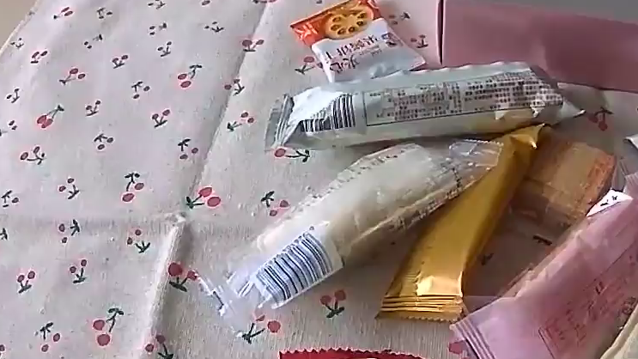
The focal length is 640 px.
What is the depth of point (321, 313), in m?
0.251
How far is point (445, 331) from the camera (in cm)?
24.4
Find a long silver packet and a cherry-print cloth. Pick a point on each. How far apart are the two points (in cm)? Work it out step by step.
Long silver packet: at (495, 99), depth ≈ 27.9 cm
Cherry-print cloth: at (105, 168), depth ≈ 30.2 cm
Gap in the image plane ≈ 19.5 cm
Depth gap = 30.2 - 27.9 = 2.3 cm
Straight-line distance = √(gap in the image plane² + depth gap²) = √(19.5² + 2.3²) = 19.6 cm
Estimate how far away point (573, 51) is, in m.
0.306
